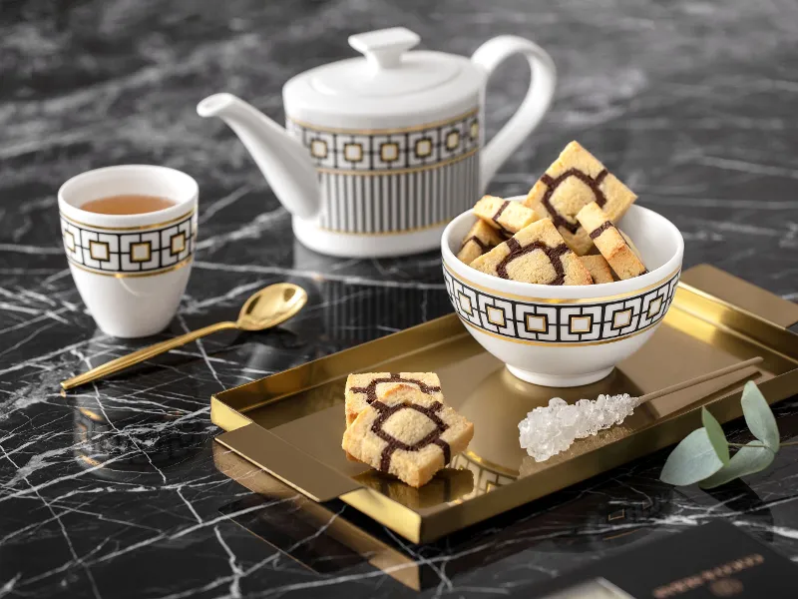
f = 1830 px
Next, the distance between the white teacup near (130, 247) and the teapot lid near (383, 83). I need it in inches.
roughly 7.9 in
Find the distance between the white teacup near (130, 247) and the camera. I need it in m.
0.995 m from the camera.
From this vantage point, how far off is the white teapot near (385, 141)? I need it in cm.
Roughly 108.9 cm.
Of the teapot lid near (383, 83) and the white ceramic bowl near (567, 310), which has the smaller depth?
It looks like the white ceramic bowl is nearer.
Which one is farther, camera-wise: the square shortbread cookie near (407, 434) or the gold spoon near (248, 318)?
The gold spoon is further.
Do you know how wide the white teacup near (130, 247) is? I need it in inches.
2.8 in wide.
